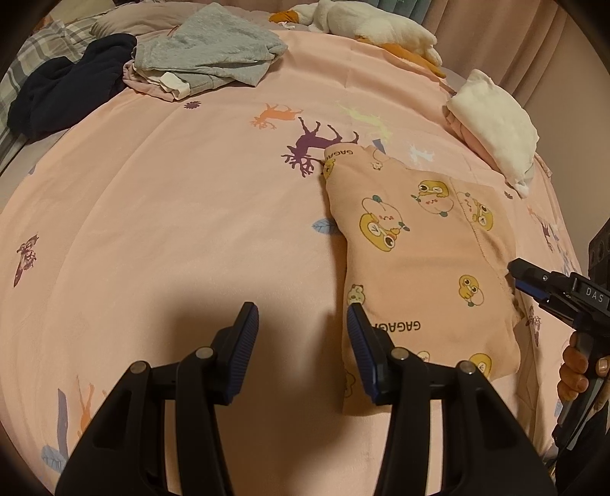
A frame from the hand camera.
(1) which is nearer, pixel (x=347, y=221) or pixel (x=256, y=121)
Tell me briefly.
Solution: Pixel (x=347, y=221), by the look of it.
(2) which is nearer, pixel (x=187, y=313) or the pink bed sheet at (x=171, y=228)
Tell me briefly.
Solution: Pixel (x=187, y=313), by the look of it.
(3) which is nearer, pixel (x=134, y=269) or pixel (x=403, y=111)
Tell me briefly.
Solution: Pixel (x=134, y=269), by the look of it.
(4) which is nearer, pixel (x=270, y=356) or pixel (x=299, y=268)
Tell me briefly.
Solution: Pixel (x=270, y=356), by the look of it.
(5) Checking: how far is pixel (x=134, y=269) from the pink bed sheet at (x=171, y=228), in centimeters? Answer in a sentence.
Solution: That's roughly 4.3 centimeters.
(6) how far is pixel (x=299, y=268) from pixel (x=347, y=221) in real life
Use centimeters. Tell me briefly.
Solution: roughly 4.7 centimeters
